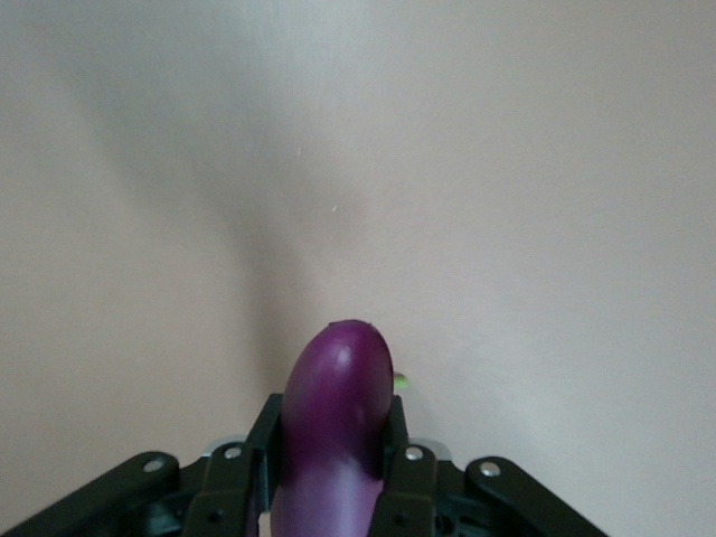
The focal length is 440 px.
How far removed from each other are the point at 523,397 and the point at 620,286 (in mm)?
98

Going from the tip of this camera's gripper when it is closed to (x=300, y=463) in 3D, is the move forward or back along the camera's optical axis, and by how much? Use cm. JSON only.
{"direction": "back", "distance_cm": 2.9}

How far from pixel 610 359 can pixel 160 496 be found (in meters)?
0.287

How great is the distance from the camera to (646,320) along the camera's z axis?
28.7 centimetres

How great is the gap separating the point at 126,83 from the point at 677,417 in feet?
1.402

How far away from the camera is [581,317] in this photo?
287mm

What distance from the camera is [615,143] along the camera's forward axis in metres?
0.269

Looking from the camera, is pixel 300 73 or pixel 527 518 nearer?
pixel 527 518

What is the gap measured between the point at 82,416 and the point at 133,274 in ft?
0.371

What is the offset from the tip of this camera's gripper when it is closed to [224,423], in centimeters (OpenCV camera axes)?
(-8.7, 4.4, 14.1)

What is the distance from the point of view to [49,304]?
29.4 centimetres

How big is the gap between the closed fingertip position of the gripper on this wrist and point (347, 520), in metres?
0.036

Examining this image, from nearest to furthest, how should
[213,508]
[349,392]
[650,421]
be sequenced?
[213,508] → [349,392] → [650,421]

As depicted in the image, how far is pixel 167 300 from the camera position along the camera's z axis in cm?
29.2

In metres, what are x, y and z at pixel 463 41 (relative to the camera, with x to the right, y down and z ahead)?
(0.062, -0.141, 0.262)

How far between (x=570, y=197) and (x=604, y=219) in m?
0.027

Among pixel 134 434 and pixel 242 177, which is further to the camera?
pixel 134 434

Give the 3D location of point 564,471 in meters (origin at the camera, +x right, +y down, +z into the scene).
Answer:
(0.144, 0.141, 0.305)

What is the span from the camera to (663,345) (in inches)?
11.39

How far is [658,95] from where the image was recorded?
26.4 centimetres

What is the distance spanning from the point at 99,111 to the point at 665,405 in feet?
1.390

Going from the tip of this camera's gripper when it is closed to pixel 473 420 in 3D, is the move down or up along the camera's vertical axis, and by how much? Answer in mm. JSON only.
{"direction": "down", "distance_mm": 40}

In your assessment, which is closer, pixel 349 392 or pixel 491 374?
pixel 349 392

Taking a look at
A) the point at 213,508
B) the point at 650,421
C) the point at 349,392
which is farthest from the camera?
the point at 650,421

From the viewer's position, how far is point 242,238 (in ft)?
0.932

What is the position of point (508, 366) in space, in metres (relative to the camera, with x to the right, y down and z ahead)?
(0.100, 0.063, 0.294)

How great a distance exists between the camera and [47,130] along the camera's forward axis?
276mm
